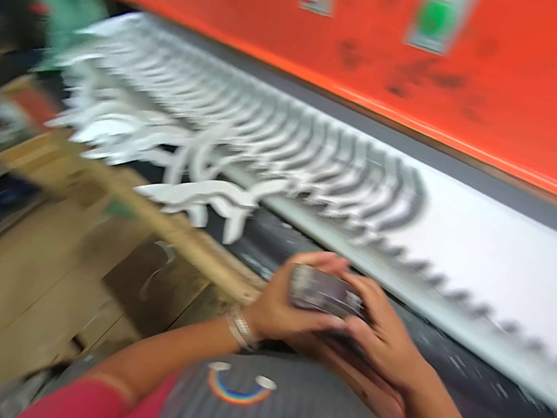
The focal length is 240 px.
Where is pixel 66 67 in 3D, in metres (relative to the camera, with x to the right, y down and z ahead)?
(-0.688, -0.459, 0.768)

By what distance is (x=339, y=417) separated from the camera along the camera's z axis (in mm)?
218

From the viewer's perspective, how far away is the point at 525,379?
357 millimetres

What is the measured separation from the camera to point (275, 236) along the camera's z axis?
52.4 cm

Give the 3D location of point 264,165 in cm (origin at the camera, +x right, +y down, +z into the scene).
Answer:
(-3.3, -10.2, 55.5)

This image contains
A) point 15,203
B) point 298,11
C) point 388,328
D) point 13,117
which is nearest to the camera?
point 388,328

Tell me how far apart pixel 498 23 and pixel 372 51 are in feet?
0.620

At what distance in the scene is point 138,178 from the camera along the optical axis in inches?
23.75

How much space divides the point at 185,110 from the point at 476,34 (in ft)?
2.003

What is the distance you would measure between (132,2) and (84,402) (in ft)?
3.864

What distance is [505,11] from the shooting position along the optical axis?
1.002ft

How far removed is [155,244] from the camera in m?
1.440

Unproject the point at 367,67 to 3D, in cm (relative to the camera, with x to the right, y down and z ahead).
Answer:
(18.4, -29.3, 48.9)

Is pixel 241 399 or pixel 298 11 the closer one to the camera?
pixel 241 399

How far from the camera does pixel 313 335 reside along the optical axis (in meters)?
0.394

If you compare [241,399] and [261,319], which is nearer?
[241,399]

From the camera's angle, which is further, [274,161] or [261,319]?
[274,161]

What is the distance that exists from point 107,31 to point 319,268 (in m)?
1.029

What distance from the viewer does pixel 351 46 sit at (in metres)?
0.472

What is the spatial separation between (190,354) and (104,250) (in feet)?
5.159

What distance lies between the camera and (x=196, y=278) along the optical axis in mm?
1353

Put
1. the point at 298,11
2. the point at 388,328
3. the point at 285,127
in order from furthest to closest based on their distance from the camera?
the point at 285,127 > the point at 298,11 > the point at 388,328

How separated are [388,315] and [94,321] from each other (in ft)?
5.425
